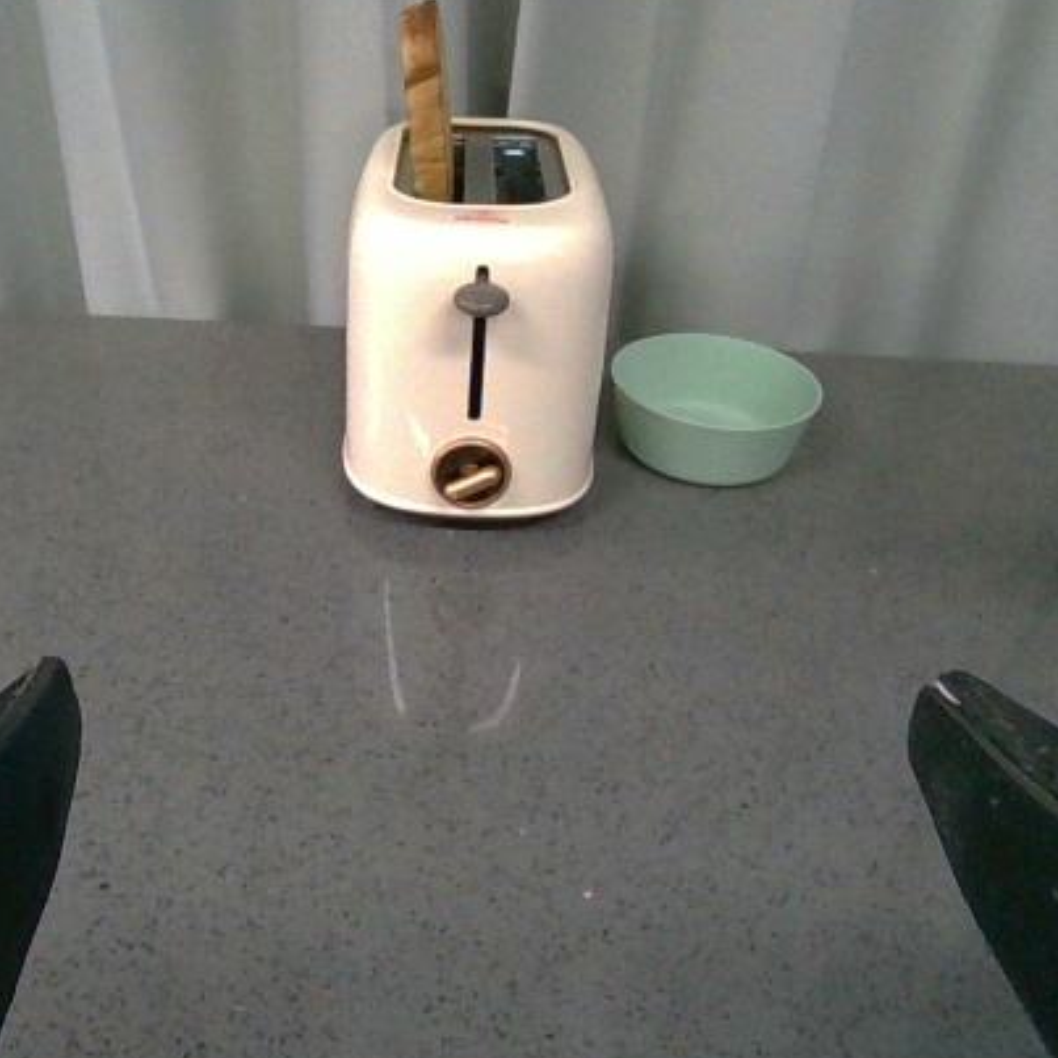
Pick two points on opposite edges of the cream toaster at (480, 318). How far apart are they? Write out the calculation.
True span ≈ 12.3 cm
Endpoints: (346, 313), (606, 324)
Apparent span = sqrt((606 - 346)^2 + (324 - 313)^2) = 260 px
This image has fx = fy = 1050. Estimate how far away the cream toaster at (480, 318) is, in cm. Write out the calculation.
Depth = focal length * true span / apparent span = 1050 * 12.3 / 260 = 49.7 cm
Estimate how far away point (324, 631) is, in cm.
48.5
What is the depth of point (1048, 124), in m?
0.655
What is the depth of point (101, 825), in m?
0.389
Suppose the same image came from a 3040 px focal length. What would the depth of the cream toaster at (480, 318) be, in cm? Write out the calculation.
Depth = focal length * true span / apparent span = 3040 * 12.3 / 260 = 143.8 cm
